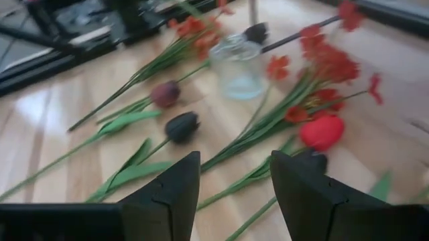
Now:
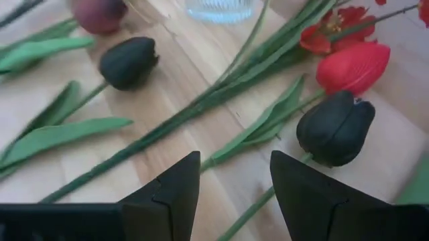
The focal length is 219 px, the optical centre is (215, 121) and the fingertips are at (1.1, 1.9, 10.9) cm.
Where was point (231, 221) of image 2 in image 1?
[238, 227]
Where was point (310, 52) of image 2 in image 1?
[293, 122]
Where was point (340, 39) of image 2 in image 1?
[317, 111]
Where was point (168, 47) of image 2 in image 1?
[205, 115]
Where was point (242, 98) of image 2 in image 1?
[251, 150]
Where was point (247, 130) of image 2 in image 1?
[252, 170]
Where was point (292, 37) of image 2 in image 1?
[282, 112]
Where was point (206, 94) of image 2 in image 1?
[229, 147]
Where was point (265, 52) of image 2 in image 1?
[266, 121]
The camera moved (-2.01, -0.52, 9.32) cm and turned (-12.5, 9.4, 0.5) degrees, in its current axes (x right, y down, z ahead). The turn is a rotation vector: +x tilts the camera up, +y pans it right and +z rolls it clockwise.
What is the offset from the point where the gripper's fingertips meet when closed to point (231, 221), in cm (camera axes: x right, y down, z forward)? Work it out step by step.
In image 1: (238, 227)
Lens distortion: small
Corrected for the turn = (238, 227) rotated by (12.5, -9.4, -0.5) degrees = (202, 172)
Shift in y = 172 - 221 = -49 px
Pixels from centre = 172 - 121 = 51 px
Depth = (focal length · move down - pixels from centre · move ahead) / shift = (219 · (-0.52) - 51 · 9.32) / (-49) = (-113.88 - 475.32) / (-49) = -589.2 / (-49) = 12.0 cm
Right of the camera = (x - centre x) · depth / focal length = (231 - 215) · 12.0 / 219 = 0.9 cm
Down from the camera = (y - centre y) · depth / focal length = (221 - 121) · 12.0 / 219 = 5.5 cm
Offset = (right, down, depth) - fingertips = (0.9, 5.5, 12.0) - (1.1, 1.9, 10.9) = (-0.2, 3.6, 1.1) cm
Would closing now pinch that exact spot? no
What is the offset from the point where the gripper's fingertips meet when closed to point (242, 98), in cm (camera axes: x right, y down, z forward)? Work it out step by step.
In image 1: (251, 150)
Lens distortion: small
Corrected for the turn = (251, 150) rotated by (12.5, -9.4, -0.5) degrees = (215, 102)
Shift in x = 215 - 242 = -27 px
Pixels from centre = 215 - 215 = 0 px
Depth = (focal length · move right - pixels from centre · move ahead) / shift = (219 · (-2.01) - 0 · 9.32) / (-27) = (-440.19 - 0) / (-27) = -440.19 / (-27) = 16.3 cm
Right of the camera = (x - centre x) · depth / focal length = (242 - 215) · 16.3 / 219 = 2.0 cm
Down from the camera = (y - centre y) · depth / focal length = (98 - 121) · 16.3 / 219 = -1.7 cm
Offset = (right, down, depth) - fingertips = (2.0, -1.7, 16.3) - (1.1, 1.9, 10.9) = (0.9, -3.6, 5.4) cm
Would closing now pinch that exact spot? no
